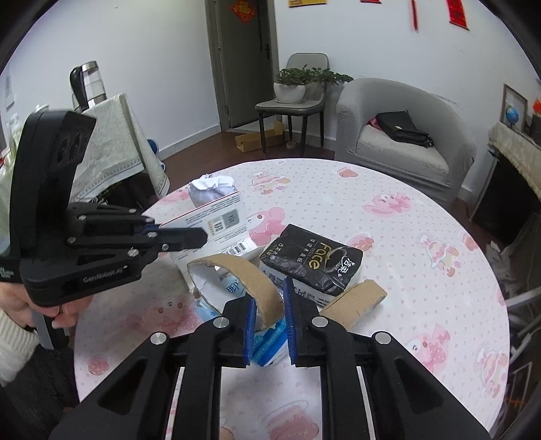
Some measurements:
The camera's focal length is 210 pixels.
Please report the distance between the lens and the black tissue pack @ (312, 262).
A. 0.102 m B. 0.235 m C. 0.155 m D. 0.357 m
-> C. 0.155 m
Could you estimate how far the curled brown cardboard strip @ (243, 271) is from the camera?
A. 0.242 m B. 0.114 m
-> B. 0.114 m
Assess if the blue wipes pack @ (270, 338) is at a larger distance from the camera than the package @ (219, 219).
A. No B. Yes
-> A. No
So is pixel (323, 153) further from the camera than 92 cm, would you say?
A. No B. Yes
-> B. Yes
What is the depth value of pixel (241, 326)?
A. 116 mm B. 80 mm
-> B. 80 mm
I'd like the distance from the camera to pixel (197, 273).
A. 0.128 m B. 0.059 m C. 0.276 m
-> A. 0.128 m
